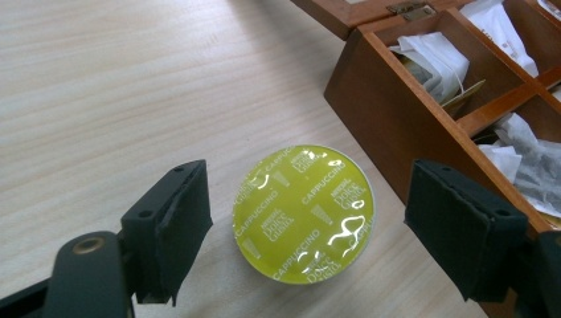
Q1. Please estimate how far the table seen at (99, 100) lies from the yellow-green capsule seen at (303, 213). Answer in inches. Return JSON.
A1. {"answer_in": 4.9}

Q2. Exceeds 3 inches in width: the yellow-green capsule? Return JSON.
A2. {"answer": false}

